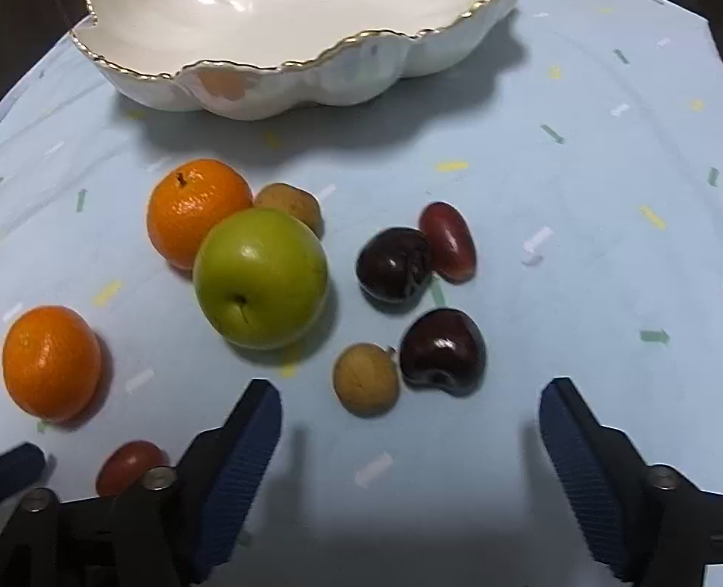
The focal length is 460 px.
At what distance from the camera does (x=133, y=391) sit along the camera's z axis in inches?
6.45

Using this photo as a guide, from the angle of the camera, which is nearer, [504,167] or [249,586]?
[249,586]

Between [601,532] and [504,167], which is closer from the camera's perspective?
[601,532]

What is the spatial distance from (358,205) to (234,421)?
0.407 feet

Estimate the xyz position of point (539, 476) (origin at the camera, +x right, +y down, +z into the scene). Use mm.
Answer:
(57, 62, 136)

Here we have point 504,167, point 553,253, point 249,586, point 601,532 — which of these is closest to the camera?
point 601,532

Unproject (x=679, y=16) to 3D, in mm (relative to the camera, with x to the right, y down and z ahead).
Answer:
(253, -223, 256)

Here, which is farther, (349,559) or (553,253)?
(553,253)

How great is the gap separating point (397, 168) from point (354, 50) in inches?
2.52

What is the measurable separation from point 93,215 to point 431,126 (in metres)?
0.182

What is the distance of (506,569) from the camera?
12.3cm

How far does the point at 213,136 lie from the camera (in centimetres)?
22.8

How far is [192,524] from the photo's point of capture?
7.1cm

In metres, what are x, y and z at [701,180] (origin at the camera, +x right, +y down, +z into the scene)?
(0.174, -0.057, 0.185)

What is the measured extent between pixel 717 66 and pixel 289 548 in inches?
14.90

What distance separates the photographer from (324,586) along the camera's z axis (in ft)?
0.414

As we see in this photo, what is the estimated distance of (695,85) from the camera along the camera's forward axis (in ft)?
0.720

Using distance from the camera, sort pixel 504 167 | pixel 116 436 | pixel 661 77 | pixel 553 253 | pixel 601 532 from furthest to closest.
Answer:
pixel 661 77 → pixel 504 167 → pixel 553 253 → pixel 116 436 → pixel 601 532

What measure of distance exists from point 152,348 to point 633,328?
0.190 meters

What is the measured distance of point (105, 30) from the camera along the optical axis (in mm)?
218

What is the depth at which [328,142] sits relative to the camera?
21.9cm

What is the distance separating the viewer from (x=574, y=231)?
0.593 ft

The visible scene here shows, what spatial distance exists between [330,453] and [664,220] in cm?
17.5
